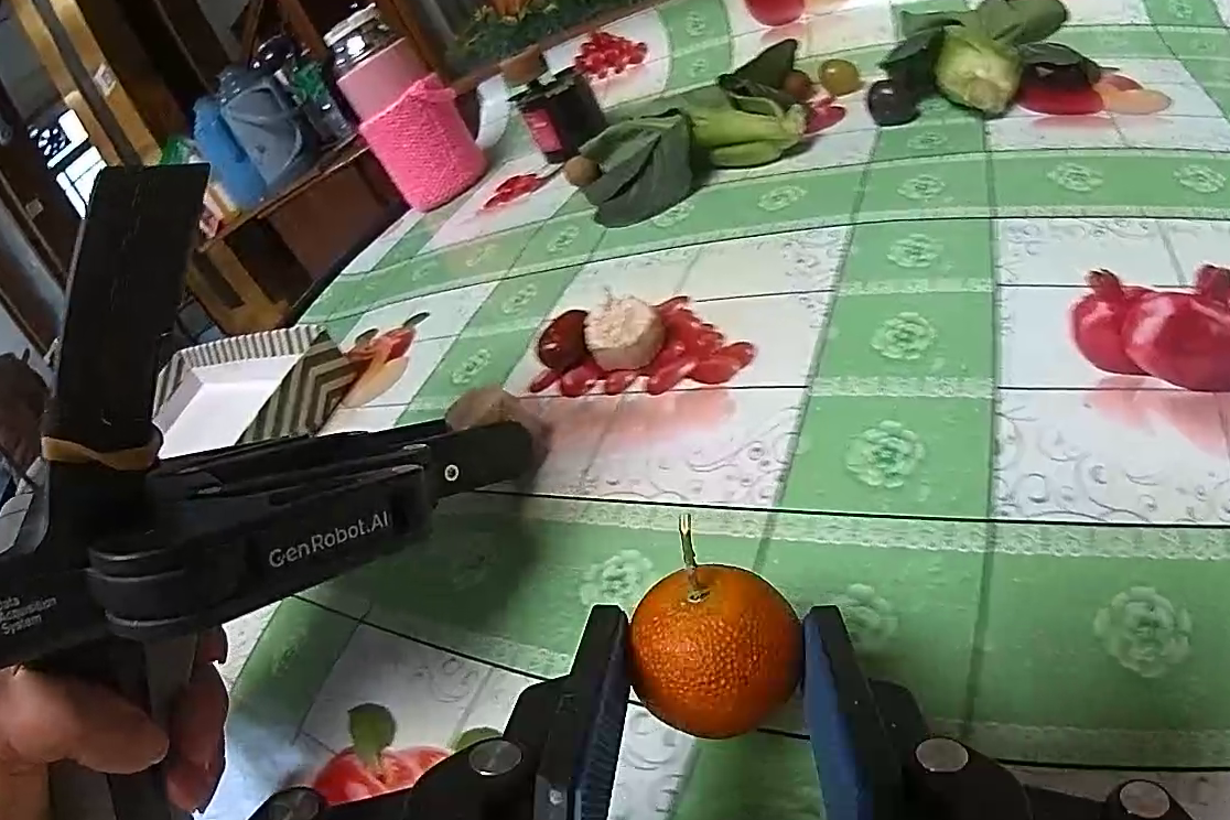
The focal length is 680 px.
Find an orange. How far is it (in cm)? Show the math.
Position in the image: (711, 635)
Edge pixels: (646, 594), (779, 705)
Span in pixels = sqrt((779 - 646)^2 + (705 - 594)^2) = 173 px
Physical span: about 3.0 cm
Distance from the camera = focal length * physical span / span in pixels = 680 * 3.0 / 173 = 11.8 cm
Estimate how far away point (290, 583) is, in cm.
12.2
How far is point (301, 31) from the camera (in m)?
1.187
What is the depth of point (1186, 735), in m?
0.105
